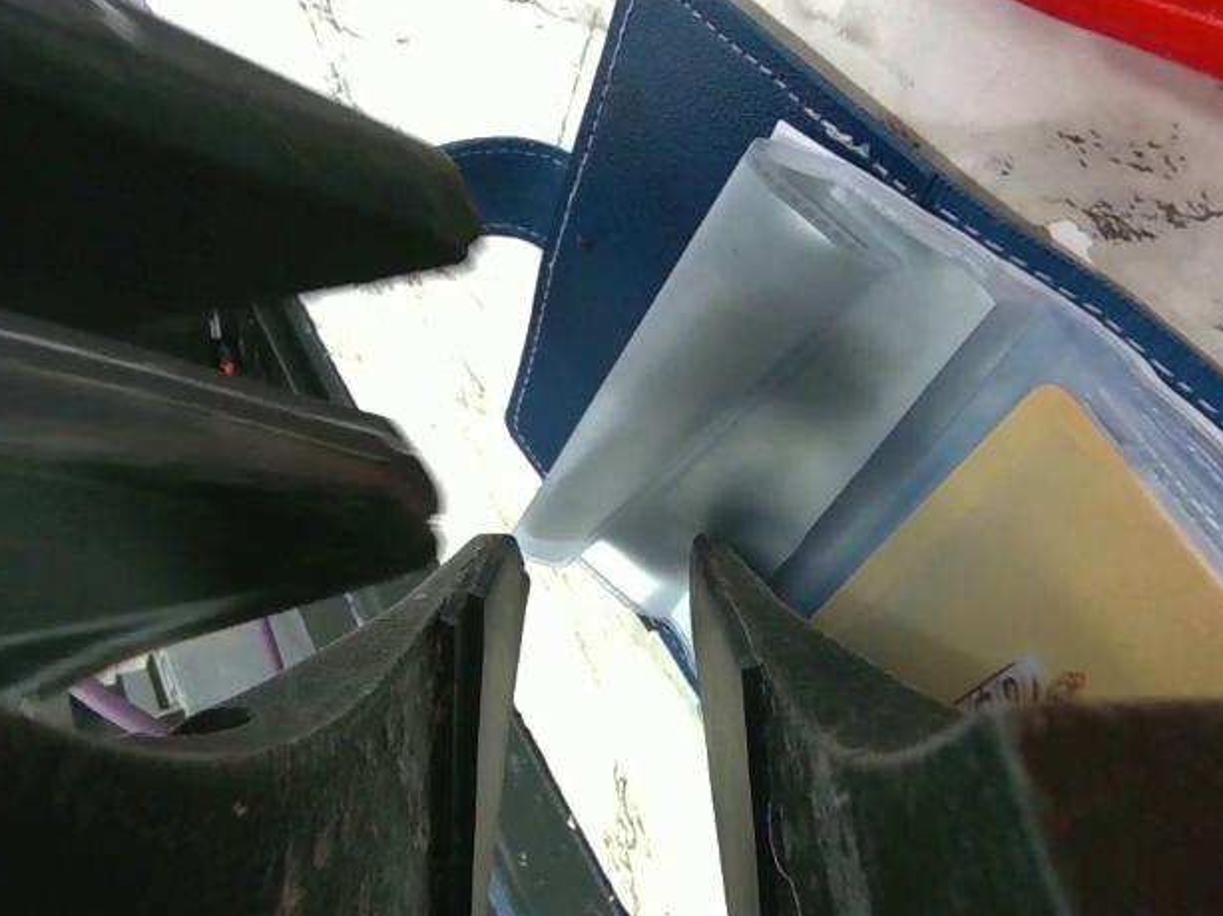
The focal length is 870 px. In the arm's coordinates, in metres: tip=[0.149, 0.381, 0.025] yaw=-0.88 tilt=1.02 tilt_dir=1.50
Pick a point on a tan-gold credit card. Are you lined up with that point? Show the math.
Tan-gold credit card: pixel (1036, 594)
Going straight down, the gripper lands at: (603, 553)
Gap right in the picture ≈ 0.074 m
Gap up in the picture ≈ 0.017 m, ignoring height (the point only appears below the landing spot because of the viewpoint)
Picture right, in the arm's axes = (cos(yaw), sin(yaw)) = (cos(-0.88), sin(-0.88)) = (0.637, -0.771)
Picture up, in the arm's axes = (-sin(yaw), cos(yaw)) = (0.771, 0.637)
Move = gap right × picture right + gap up × picture up = 0.074 × (0.637, -0.771) + 0.017 × (0.771, 0.637) = (0.060, -0.046) m
Goal = tip + move = (0.149, 0.381) + (0.060, -0.046) = (0.209, 0.335) m
Length of the move = √(0.060² + (-0.046)²) = 0.076 m
Lined up (within 0.02 m)? 0.076 ≥ 0.02, so no
